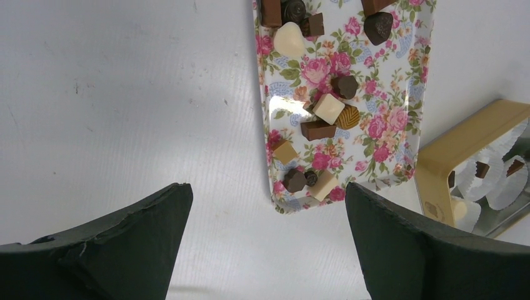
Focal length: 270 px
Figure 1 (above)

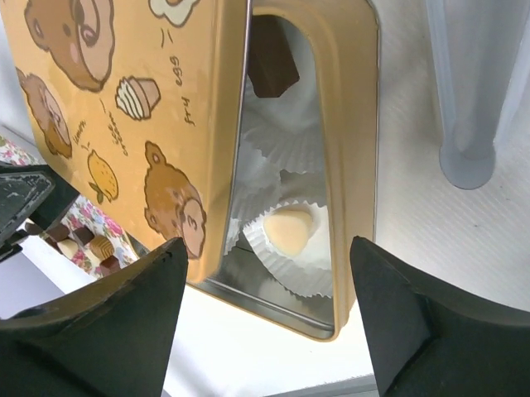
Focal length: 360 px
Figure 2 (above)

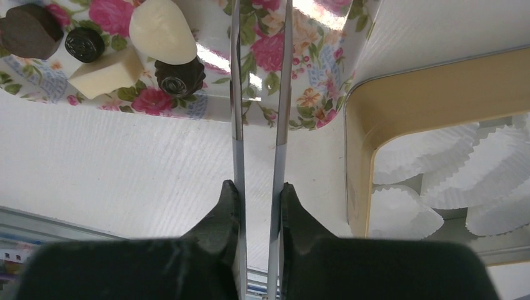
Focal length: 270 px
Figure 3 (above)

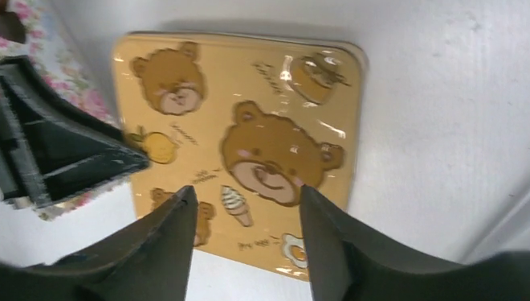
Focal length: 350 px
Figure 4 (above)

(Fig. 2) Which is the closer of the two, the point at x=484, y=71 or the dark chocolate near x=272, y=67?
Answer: The point at x=484, y=71.
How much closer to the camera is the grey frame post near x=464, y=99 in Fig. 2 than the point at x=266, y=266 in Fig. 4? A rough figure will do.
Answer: 152 millimetres.
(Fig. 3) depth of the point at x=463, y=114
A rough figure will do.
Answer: 136 millimetres.
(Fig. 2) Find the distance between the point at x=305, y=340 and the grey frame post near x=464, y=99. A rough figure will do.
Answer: 257 millimetres.
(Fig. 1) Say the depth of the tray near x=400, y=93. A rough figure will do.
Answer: 344 millimetres.
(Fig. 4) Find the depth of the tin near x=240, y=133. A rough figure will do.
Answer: 254 millimetres.
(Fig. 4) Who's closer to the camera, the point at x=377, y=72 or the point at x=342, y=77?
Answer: The point at x=342, y=77.
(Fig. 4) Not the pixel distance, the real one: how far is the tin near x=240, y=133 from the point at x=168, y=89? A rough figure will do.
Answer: 65 millimetres.
